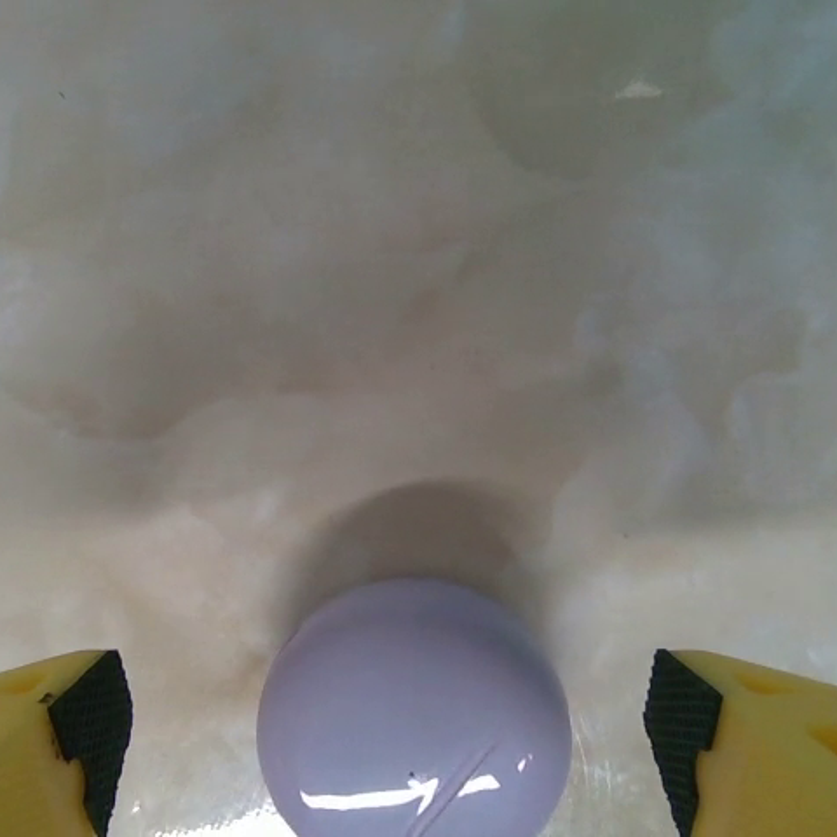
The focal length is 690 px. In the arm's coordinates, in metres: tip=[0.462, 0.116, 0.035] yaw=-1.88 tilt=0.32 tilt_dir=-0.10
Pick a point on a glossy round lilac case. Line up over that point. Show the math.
Glossy round lilac case: at (412, 707)
Where the gripper would land: (392, 664)
Gap right in the image ≈ 0.003 m
Gap up in the image ≈ -0.006 m
Image right, in the arm's axes = (cos(yaw), sin(yaw)) = (cos(-1.88), sin(-1.88)) = (-0.304, -0.953)
Image up, in the arm's axes = (-sin(yaw), cos(yaw)) = (0.953, -0.304)
Move = gap right × image right + gap up × image up = 0.003 × (-0.304, -0.953) + (-0.006) × (0.953, -0.304) = (-0.007, -0.001) m
Target = tip + move = (0.462, 0.116) + (-0.007, -0.001) = (0.455, 0.115) m
Length of the move = √((-0.007)² + (-0.001)²) = 0.007 m
Lined up already (within 0.02 m)? 0.007 < 0.02, so yes
